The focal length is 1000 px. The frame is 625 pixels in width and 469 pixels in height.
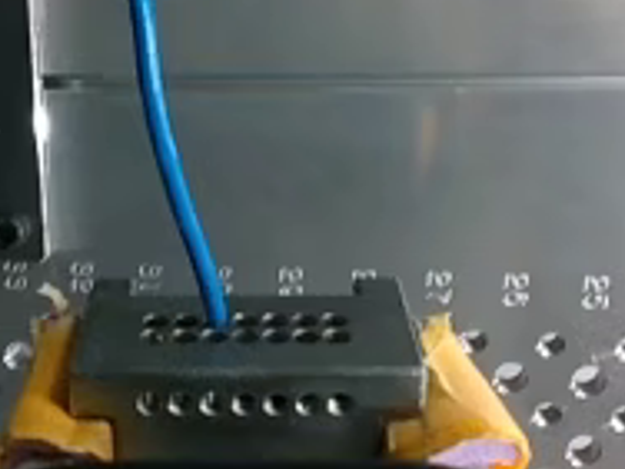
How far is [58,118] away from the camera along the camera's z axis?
0.885ft

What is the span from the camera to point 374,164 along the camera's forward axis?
0.876 feet

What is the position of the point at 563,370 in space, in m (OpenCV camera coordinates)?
(0.067, 0.037, 0.278)

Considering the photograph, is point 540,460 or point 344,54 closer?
point 344,54

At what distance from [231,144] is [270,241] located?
29 millimetres

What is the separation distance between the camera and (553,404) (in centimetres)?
28.0

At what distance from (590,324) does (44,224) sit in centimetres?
15.0

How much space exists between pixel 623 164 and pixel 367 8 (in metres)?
0.076

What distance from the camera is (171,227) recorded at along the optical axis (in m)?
0.276

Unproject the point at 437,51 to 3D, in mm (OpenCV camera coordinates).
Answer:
(32, -47, 258)

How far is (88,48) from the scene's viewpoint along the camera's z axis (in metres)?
0.264

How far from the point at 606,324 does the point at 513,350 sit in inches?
0.98

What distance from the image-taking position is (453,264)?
0.272 m

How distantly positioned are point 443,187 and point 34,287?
11.9 cm

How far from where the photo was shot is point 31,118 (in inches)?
10.48

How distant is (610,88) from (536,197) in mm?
33

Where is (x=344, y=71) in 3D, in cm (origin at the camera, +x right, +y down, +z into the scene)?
(0.8, -4.2, 26.1)

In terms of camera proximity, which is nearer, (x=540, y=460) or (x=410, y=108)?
(x=410, y=108)

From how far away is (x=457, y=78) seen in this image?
0.259 meters

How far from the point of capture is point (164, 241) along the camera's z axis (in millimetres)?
277
